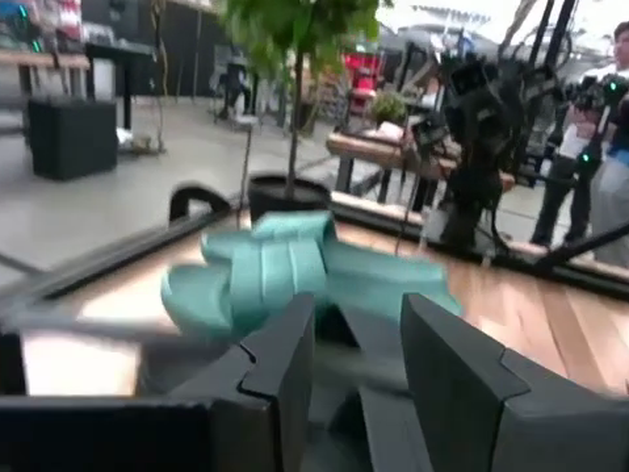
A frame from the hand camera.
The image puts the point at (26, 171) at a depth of 345.3 centimeters.
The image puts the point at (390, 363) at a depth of 24.4 centimeters.
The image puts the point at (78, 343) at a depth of 37.8 centimeters.
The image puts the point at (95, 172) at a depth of 358.4 centimeters.
